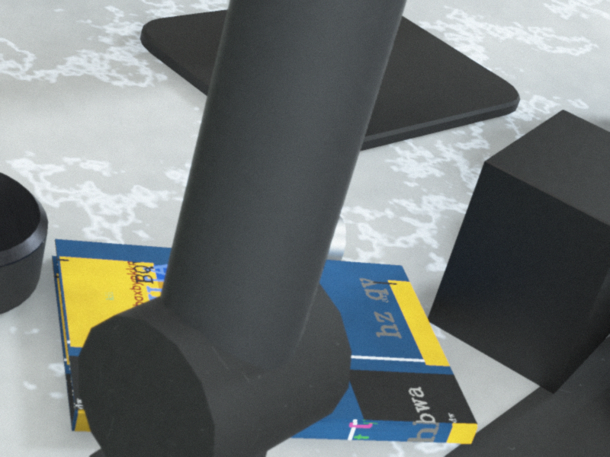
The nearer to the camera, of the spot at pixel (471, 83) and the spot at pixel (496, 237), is the spot at pixel (496, 237).
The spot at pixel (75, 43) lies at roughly 82.0 centimeters from the camera.
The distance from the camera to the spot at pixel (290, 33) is 34.3 centimeters.
